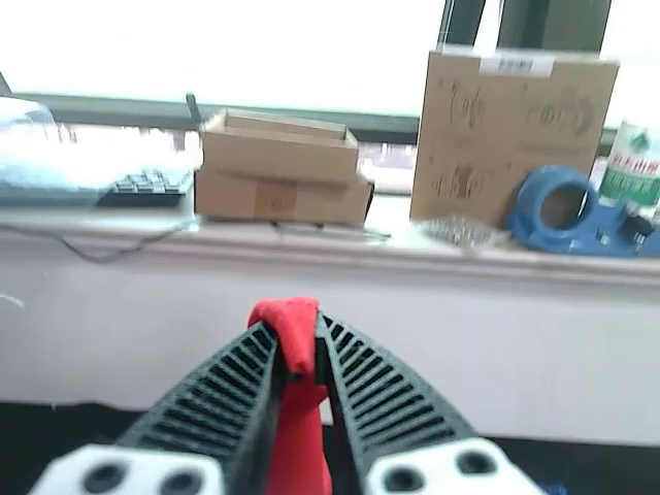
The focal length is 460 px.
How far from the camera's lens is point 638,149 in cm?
50.3

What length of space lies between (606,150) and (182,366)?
1.849 ft

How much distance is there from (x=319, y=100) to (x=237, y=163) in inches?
17.02

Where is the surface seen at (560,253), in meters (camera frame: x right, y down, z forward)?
(0.224, 0.005, 0.479)

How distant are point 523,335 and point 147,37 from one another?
2.441 ft

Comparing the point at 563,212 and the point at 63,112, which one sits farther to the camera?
the point at 63,112

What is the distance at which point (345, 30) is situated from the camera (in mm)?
790

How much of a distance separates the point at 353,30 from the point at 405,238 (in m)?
0.47

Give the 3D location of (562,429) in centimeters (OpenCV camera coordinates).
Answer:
(26.2, 21.6, 55.4)

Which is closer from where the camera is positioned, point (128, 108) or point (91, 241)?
point (91, 241)

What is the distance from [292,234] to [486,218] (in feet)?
0.72

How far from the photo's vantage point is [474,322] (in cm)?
50.5

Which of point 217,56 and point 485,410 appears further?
point 217,56

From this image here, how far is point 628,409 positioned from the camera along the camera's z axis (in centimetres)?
54.3

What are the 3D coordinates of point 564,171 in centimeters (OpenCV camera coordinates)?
(23.0, -7.8, 48.1)

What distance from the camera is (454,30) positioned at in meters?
0.78

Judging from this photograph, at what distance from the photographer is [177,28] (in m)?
0.78

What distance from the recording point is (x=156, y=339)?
1.703 ft

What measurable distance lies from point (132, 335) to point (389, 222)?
12.36 inches

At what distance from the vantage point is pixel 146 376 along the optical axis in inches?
21.11

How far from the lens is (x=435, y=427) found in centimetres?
8.8
